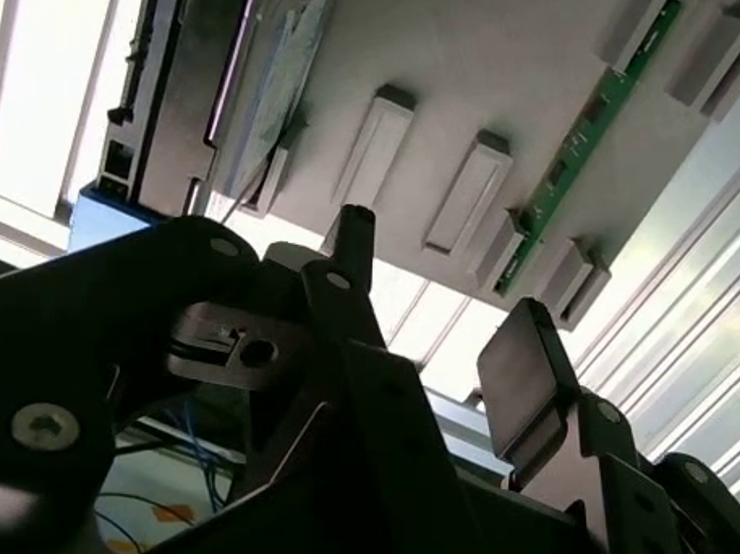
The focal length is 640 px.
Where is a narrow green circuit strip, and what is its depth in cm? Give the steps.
Pixel: (612, 91)
Endpoints: (493, 286), (668, 0)
Size in the image = √((668 − 493)² + (286 − 0)²) = 335 px
Real size ≈ 13.2 cm
Distance = focal length × real size / size in the image = 640 × 13.2 / 335 = 25.2 cm
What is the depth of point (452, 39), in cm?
26.0
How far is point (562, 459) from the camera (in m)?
0.11
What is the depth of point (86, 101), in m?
0.29
